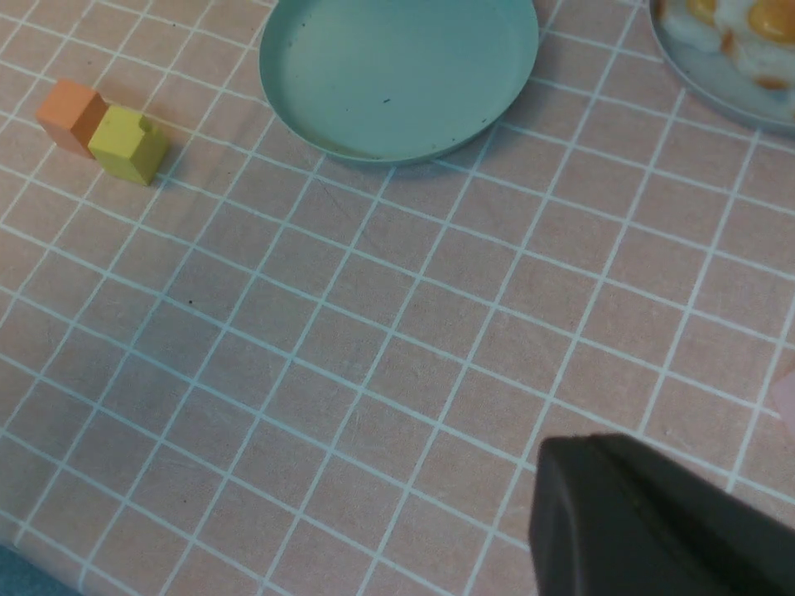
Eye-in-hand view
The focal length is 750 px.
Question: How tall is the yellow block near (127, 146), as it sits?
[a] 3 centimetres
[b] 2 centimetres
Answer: [a]

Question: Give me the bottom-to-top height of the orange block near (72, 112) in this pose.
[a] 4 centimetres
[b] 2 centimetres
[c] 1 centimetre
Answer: [a]

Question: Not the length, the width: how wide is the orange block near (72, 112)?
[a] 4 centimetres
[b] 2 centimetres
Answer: [a]

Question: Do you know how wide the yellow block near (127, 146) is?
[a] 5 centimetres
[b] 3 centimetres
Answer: [a]

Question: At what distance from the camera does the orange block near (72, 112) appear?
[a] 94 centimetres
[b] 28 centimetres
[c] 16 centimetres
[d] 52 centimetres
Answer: [d]

